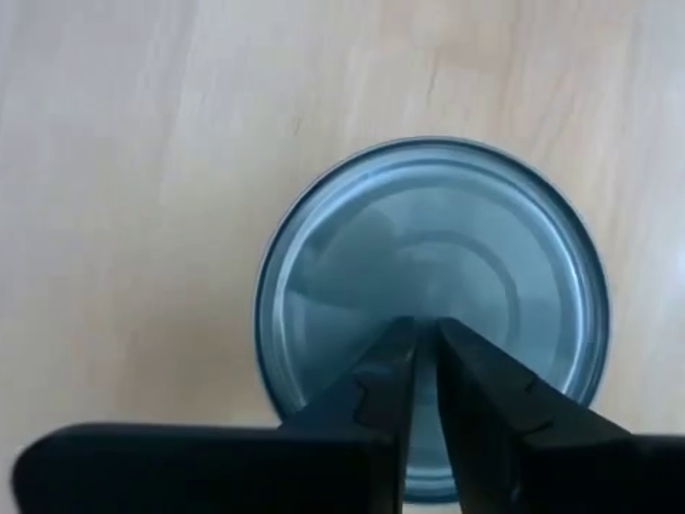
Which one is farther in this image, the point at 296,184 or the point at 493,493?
the point at 296,184

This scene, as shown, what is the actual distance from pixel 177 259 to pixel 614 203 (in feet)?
0.388

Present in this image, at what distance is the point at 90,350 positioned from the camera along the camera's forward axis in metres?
0.117

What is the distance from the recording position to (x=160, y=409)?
0.386 feet

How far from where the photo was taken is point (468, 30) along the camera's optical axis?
4.84 inches

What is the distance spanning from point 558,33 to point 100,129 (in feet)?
0.406

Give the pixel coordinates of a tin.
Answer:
(433, 291)

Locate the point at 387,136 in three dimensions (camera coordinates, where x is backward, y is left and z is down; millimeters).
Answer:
(-121, -12, -32)

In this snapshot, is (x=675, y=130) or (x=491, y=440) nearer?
(x=491, y=440)

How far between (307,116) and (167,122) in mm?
35

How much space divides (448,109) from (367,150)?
0.025m

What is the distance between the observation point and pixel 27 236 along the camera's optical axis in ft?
0.384

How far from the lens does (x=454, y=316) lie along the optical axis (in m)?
0.117

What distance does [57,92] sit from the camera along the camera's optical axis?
0.387 ft

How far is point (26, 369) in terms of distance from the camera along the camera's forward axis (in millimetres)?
116

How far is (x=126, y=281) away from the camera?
0.387 ft

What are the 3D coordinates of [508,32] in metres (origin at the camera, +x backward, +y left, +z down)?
(-0.123, -0.045, -0.061)
